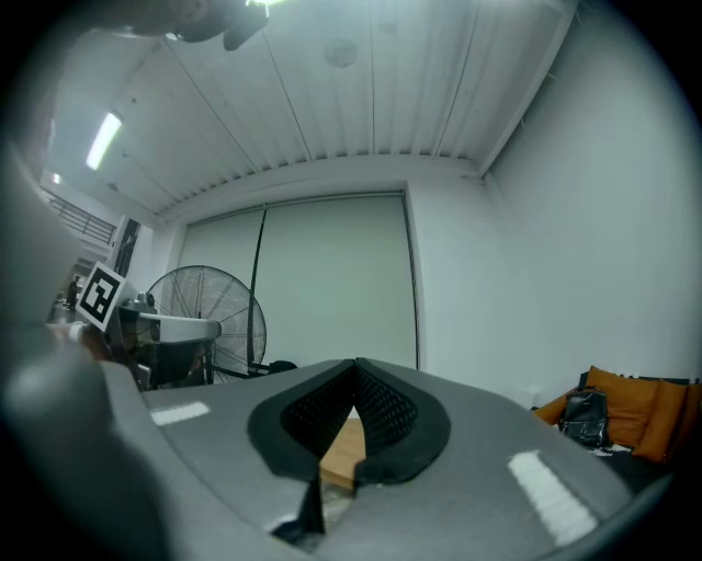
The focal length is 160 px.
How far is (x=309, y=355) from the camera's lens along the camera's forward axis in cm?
147.6

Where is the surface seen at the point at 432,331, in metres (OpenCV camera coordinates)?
(0.655, 0.432, 1.220)

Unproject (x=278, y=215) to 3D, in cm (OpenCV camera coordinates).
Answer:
(-92.7, -79.4, 192.6)

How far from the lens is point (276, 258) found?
1.772m

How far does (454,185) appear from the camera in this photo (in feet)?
5.043

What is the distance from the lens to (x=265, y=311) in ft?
5.356

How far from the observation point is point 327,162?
1681 millimetres

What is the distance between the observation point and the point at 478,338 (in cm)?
115.1

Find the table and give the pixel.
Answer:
(342, 454)

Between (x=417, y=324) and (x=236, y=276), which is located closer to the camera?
(x=417, y=324)

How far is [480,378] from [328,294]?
158.6 cm

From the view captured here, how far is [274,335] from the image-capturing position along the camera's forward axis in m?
1.560

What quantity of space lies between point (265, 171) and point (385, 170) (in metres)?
1.492

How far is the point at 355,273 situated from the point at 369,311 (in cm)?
39.4

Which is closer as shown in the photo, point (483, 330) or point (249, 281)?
point (483, 330)

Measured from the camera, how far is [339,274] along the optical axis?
1.637m

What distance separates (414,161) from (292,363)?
246.5 centimetres

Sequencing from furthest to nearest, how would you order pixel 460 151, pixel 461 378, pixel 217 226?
pixel 217 226, pixel 460 151, pixel 461 378
